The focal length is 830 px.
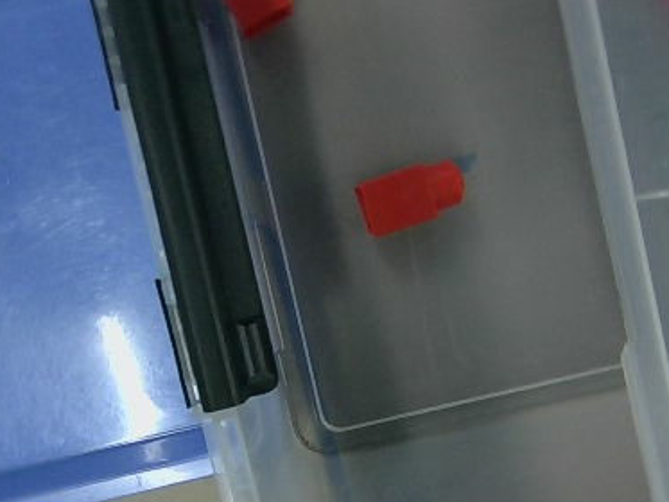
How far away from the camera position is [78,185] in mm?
484

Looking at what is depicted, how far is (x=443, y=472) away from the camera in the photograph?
50.6 centimetres

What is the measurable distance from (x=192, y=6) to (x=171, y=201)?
3.03 inches

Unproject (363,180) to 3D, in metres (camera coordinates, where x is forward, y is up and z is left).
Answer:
(0.494, 0.042, -0.017)

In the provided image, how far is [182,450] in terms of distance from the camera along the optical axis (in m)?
0.481

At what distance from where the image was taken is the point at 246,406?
1.089 ft

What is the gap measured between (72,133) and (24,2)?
0.259 feet

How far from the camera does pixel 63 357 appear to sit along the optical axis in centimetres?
48.7

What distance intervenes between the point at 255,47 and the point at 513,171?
169 mm

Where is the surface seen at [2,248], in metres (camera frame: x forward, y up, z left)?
(0.482, 0.002, 0.195)

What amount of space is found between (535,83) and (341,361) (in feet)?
0.657

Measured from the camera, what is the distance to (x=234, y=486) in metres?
0.326

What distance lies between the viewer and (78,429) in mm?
489

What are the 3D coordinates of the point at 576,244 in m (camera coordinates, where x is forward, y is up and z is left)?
(0.504, 0.004, -0.145)

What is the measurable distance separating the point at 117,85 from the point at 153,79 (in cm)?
2.0

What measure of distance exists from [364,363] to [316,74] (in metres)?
0.173

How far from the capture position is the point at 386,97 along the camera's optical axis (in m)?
0.492

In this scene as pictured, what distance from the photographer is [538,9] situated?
496 millimetres
